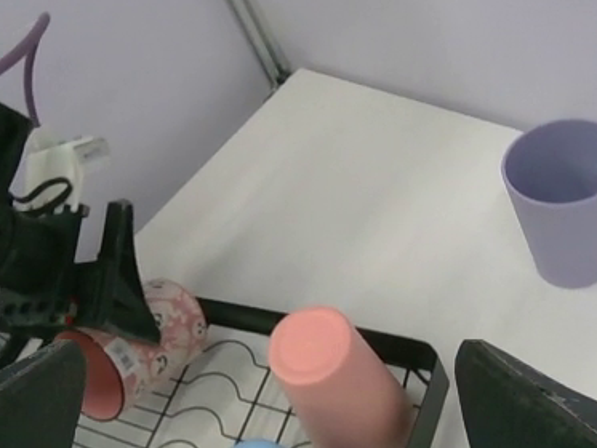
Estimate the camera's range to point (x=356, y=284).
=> About 62.1 centimetres
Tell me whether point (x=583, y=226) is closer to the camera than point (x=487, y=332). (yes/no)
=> Yes
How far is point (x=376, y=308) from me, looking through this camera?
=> About 59.4 centimetres
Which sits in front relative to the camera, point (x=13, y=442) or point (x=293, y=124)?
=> Point (x=13, y=442)
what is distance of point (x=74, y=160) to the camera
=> About 48.3 centimetres
